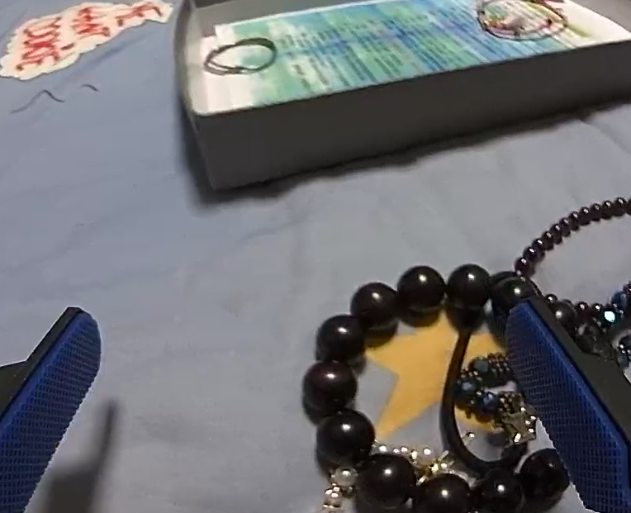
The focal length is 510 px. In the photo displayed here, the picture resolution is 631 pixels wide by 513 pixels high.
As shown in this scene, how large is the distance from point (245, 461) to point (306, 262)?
0.073 metres

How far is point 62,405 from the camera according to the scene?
0.305 ft

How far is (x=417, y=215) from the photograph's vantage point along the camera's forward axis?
0.185m

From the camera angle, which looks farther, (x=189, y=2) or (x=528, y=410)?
(x=189, y=2)

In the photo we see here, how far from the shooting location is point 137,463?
123 millimetres

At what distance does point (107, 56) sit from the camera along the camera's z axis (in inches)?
12.26

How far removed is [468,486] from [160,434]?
0.264 feet

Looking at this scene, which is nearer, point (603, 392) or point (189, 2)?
point (603, 392)

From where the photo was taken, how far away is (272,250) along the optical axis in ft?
0.590

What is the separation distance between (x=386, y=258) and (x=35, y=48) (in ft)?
1.104

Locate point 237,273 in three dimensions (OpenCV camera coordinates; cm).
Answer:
(-2.7, 0.6, 17.3)

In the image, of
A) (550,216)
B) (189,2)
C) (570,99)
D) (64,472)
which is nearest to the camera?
(64,472)

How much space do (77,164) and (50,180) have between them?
1.6 cm

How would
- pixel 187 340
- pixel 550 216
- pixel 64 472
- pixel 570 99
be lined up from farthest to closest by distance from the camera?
pixel 570 99 → pixel 550 216 → pixel 187 340 → pixel 64 472

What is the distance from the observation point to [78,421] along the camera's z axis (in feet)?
0.422

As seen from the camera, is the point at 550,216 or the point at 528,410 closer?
the point at 528,410

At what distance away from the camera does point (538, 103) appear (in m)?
0.212

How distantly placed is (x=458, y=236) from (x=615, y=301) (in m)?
0.061

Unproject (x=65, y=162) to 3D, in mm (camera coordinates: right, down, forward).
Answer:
(-125, -43, 229)

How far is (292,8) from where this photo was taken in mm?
334

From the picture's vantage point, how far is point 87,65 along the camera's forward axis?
0.986 ft

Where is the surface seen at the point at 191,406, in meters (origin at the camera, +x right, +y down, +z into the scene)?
(-0.034, 0.043, 0.136)

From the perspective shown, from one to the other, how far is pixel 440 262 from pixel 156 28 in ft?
0.967
